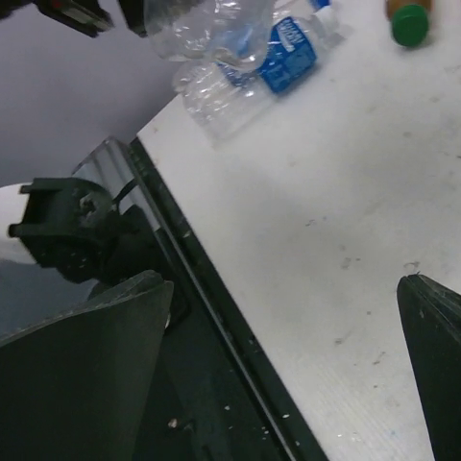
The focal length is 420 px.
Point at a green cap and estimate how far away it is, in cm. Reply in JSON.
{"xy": [408, 19], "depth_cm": 43.2}
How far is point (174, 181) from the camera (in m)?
0.555
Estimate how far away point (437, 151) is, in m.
0.388
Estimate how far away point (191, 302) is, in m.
0.443
